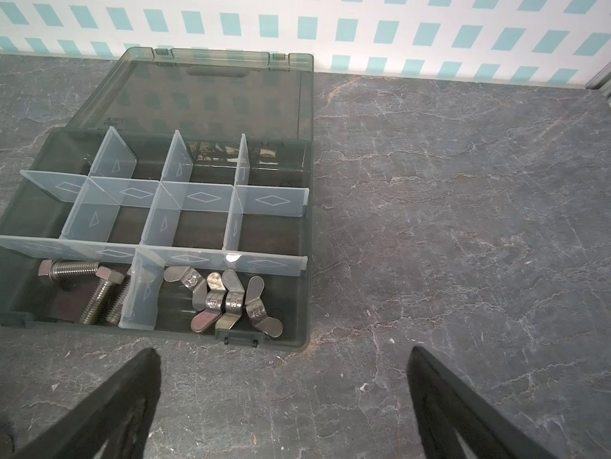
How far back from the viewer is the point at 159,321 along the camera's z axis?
237 millimetres

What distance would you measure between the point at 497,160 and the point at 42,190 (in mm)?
544

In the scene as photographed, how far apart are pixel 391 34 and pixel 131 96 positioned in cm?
40.2

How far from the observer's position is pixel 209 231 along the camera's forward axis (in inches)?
10.96

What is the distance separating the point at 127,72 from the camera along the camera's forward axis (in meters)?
0.373

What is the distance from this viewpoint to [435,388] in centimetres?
8.4

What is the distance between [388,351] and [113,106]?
0.442 meters

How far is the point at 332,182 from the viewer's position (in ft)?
1.049

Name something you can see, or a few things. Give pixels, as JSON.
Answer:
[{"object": "organiser case", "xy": [181, 330]}]

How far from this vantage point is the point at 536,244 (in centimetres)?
30.8

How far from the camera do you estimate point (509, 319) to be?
10.71 inches

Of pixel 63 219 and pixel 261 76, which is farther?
pixel 261 76

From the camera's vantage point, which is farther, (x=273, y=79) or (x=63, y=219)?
(x=273, y=79)

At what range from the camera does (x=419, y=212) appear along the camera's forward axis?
312 millimetres

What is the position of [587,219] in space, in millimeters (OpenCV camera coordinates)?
(323, -12, 326)

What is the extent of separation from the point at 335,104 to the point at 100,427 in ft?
1.291

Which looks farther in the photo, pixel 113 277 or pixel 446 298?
pixel 446 298

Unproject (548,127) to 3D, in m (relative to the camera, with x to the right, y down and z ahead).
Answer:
(0.336, -0.133, 0.383)
